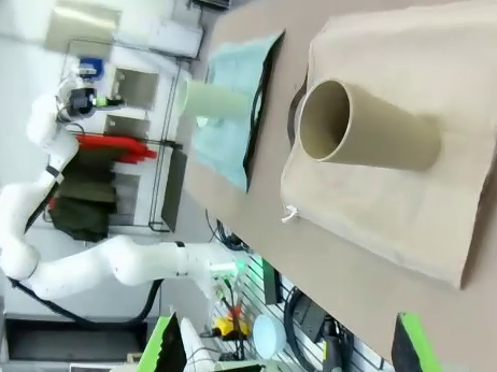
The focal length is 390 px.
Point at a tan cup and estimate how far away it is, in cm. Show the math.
Location: (364, 138)
Edges: (365, 166), (374, 95)
Apparent span = sqrt((374 - 365)^2 + (166 - 95)^2) = 72 px
Physical span: about 7.4 cm
Distance = focal length * physical span / apparent span = 390 * 7.4 / 72 = 40.1 cm
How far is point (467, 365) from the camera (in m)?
0.390
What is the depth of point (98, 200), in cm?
386.5
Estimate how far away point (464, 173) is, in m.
0.404
